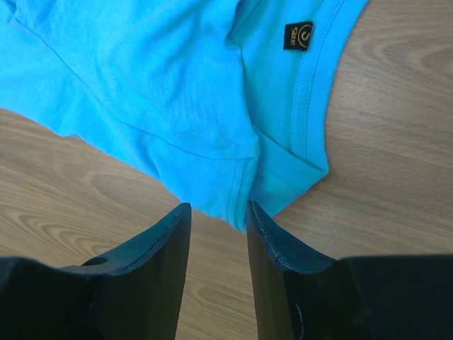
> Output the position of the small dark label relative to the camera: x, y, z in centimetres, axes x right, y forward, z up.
(4.2, 16.6, 8.3)
